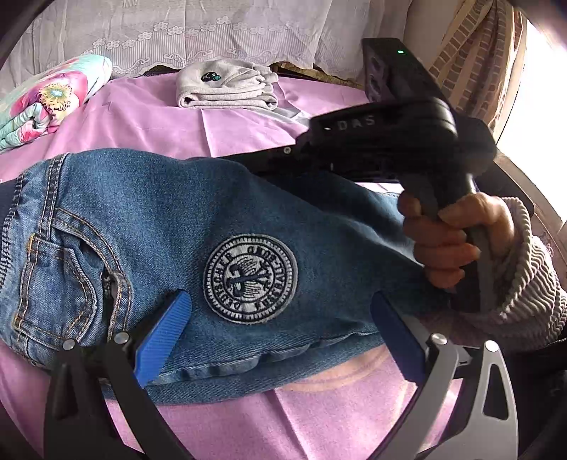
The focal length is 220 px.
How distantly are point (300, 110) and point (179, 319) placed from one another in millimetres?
531

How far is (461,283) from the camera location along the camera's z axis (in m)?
0.11

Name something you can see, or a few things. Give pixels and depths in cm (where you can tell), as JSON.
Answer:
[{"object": "floral quilt", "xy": [46, 103]}, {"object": "jeans", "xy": [213, 219], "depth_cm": 12.6}, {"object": "purple bedsheet", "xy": [354, 418]}, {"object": "folded grey garment", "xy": [227, 85], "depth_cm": 39.9}]

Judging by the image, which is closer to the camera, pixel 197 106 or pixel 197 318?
pixel 197 318

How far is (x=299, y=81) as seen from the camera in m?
0.61

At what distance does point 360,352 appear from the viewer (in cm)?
11.1

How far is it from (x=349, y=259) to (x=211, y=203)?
9.3 cm

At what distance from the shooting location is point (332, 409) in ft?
0.28

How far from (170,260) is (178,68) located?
0.78m

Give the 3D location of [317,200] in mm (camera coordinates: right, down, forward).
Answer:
(27, -24, 159)

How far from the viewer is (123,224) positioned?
9.7 centimetres

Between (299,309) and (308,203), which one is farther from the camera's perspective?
(308,203)

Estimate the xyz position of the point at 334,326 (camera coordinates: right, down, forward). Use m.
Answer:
(0.030, 0.053, 0.112)

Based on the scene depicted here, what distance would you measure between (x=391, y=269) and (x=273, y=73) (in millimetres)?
523

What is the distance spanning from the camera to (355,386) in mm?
96

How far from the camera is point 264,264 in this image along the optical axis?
4.70 inches

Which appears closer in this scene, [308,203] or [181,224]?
[181,224]

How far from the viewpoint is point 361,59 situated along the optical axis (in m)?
0.65
